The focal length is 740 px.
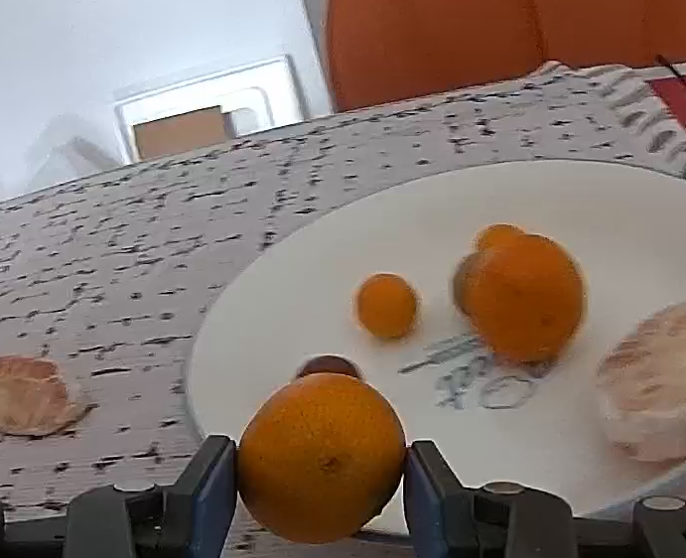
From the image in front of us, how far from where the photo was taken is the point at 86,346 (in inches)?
13.88

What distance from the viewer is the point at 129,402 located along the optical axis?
307 mm

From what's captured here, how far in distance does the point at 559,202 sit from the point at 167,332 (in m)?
0.190

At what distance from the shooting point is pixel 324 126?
1.822 ft

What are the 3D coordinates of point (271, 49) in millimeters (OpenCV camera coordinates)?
(-172, -560, 1743)

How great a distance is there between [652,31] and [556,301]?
0.630 meters

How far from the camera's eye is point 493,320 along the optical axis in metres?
0.249

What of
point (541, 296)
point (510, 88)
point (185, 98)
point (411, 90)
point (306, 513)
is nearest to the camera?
point (306, 513)

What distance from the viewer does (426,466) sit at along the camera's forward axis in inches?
4.62

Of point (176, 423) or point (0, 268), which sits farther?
point (0, 268)

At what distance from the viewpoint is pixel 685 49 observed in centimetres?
71.0

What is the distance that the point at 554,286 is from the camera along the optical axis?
23.9 cm

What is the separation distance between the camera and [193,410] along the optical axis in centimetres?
22.4

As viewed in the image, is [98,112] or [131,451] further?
[98,112]

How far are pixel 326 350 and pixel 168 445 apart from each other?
0.234 feet

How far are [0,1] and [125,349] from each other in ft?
5.686

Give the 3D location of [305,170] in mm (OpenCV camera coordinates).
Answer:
(-24, -70, 472)

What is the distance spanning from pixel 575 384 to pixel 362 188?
8.60 inches

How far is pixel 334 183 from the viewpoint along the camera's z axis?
1.456 feet

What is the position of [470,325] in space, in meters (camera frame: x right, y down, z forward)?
(0.049, 0.018, 0.286)

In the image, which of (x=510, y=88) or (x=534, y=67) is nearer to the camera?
(x=510, y=88)

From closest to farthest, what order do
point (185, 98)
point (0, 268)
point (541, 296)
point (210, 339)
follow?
point (541, 296)
point (210, 339)
point (0, 268)
point (185, 98)

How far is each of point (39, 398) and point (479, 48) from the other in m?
0.614
